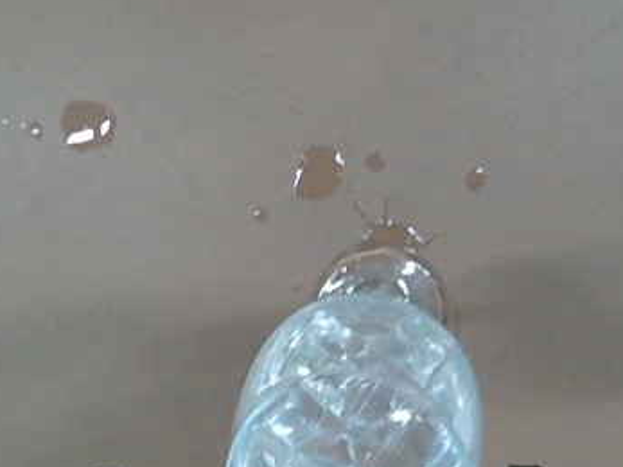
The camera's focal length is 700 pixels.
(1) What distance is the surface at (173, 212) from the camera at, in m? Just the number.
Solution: 0.376
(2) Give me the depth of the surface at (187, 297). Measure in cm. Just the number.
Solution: 38.0
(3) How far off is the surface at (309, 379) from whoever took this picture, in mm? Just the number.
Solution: 203
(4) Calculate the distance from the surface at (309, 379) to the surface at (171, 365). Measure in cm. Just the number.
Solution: 20.0
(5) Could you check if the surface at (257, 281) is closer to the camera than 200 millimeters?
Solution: No.
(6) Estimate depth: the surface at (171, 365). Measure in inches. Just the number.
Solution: 15.2
